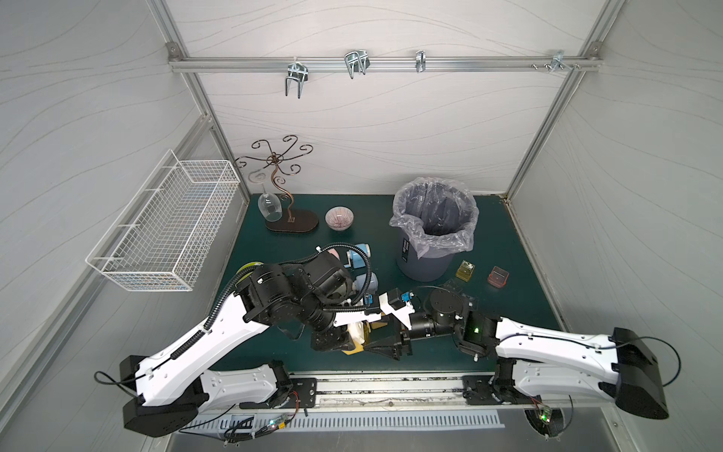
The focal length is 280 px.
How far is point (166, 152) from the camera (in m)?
0.73
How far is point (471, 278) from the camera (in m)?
0.96
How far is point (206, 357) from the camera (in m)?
0.38
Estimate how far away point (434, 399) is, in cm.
74.1
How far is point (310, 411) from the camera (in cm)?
72.9
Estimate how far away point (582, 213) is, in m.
0.85
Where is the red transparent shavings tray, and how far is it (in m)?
(498, 277), 0.975 m
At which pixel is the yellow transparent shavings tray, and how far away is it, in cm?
(465, 270), 99.5 cm
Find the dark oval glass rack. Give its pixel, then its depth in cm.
(305, 221), 113.3 cm
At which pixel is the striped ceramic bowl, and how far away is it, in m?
(339, 218), 1.135 m
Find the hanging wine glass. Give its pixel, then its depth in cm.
(269, 206), 91.4 cm
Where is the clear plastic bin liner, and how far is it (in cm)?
(436, 215), 97.3 cm
